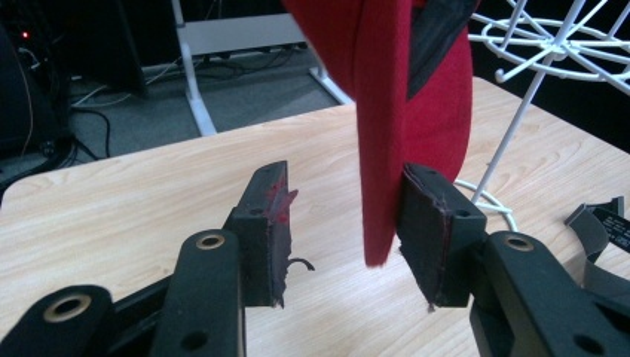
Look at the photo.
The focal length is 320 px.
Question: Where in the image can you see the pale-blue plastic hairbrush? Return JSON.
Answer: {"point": null}

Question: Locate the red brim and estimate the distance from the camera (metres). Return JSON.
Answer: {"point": [387, 140], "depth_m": 0.11}

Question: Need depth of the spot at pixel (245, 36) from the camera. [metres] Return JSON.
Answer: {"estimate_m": 1.60}

